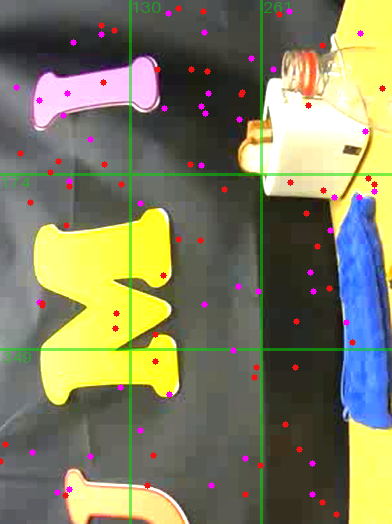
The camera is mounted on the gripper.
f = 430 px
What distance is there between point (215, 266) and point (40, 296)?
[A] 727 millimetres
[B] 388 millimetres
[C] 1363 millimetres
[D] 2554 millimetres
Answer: [B]
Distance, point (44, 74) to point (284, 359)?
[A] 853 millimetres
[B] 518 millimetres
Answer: [A]
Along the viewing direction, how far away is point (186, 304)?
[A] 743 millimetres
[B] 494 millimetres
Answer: [A]
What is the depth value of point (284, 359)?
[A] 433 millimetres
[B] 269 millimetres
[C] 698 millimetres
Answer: [C]
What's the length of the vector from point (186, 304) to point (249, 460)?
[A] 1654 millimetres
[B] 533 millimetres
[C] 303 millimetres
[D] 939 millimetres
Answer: [C]
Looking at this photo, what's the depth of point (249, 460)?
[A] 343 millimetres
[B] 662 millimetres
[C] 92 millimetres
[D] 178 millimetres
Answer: [B]
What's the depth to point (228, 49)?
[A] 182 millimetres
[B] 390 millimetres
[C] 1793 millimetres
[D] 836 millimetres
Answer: [D]
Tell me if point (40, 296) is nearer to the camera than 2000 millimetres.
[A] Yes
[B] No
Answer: [A]
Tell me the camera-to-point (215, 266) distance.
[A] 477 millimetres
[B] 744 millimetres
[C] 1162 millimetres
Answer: [B]
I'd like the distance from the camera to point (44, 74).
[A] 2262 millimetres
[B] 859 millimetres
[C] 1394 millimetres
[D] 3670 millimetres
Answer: [B]
